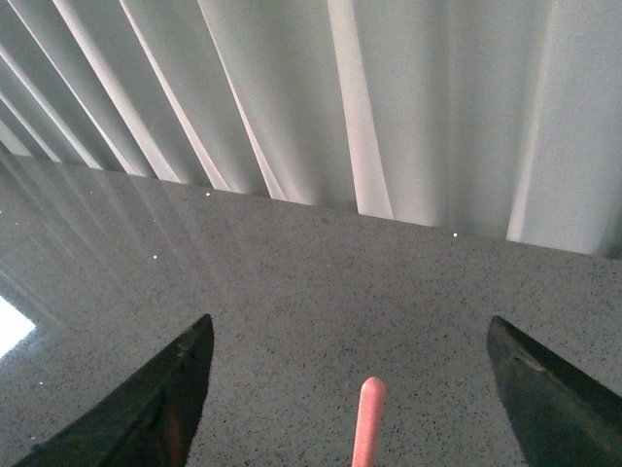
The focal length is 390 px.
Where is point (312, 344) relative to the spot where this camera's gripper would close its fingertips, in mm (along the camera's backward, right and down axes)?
(-296, -7, 86)

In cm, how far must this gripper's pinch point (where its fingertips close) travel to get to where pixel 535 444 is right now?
4.8

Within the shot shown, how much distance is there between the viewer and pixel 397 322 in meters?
0.39

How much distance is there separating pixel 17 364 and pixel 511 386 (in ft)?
1.92

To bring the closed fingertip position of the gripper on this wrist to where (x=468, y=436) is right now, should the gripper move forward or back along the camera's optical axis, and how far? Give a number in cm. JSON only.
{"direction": "forward", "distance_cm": 19.7}

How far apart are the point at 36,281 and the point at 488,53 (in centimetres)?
70.2

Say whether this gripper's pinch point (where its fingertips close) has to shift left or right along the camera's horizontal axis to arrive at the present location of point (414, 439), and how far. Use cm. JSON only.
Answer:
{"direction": "right", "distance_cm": 7.4}

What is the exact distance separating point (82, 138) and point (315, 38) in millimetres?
667

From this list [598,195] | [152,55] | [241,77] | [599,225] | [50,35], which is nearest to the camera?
[598,195]

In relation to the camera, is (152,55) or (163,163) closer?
(152,55)

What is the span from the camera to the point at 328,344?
39.1 centimetres

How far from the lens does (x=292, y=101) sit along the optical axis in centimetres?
47.9

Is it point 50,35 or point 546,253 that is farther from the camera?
point 50,35

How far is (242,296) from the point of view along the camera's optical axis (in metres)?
0.47

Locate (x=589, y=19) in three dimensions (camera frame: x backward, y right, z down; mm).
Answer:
(-264, 191, -151)

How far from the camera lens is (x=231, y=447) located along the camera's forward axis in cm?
33.6

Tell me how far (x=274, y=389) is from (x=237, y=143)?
14.95 inches

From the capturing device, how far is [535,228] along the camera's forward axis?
410 millimetres

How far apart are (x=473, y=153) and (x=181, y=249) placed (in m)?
0.42

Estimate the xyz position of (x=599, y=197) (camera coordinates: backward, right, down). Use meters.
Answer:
(-0.362, 0.272, -0.039)

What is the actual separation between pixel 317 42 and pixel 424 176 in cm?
19.2

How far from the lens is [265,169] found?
56.7 centimetres

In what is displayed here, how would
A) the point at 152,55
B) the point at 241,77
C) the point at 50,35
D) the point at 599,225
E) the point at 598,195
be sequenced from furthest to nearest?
the point at 50,35 > the point at 152,55 > the point at 241,77 > the point at 599,225 > the point at 598,195

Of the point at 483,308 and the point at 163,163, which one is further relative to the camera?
the point at 163,163

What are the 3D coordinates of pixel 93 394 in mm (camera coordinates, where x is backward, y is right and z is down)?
(-416, -237, 169)

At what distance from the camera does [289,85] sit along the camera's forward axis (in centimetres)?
46.4

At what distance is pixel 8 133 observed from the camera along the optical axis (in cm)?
103.9
